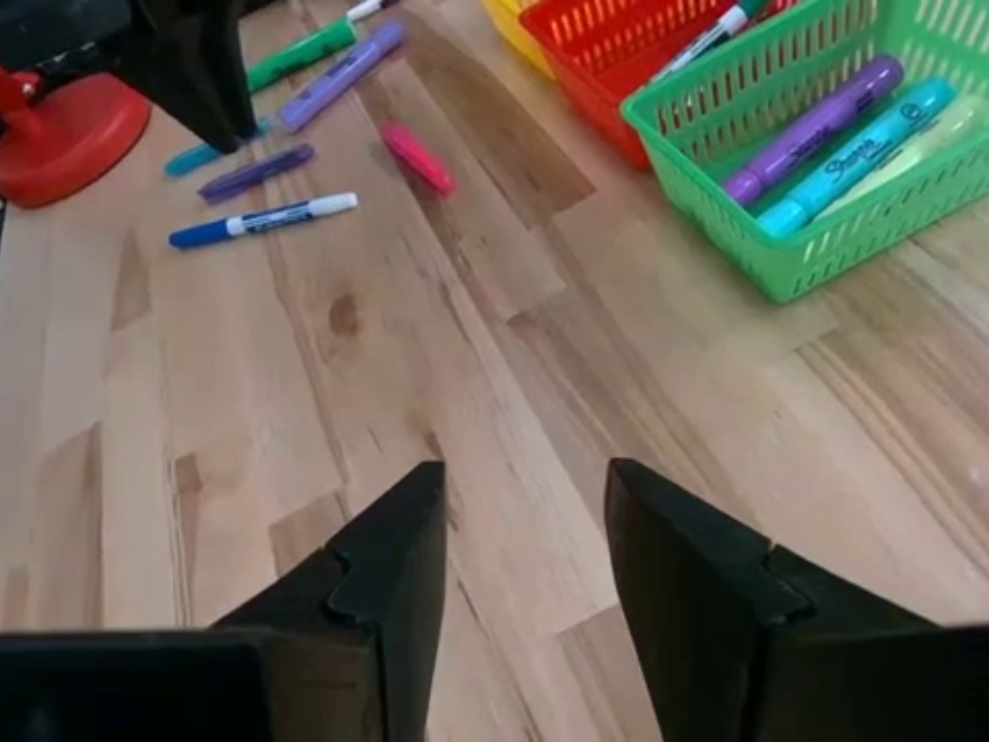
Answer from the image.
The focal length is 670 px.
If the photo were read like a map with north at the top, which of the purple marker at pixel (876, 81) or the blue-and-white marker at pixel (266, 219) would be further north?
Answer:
the purple marker
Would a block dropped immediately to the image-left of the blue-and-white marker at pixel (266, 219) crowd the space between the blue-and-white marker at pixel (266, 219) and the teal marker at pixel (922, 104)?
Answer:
no
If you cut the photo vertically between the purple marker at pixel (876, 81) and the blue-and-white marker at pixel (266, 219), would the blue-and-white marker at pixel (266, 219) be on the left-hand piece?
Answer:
yes
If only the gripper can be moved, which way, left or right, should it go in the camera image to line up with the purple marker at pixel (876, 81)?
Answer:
right
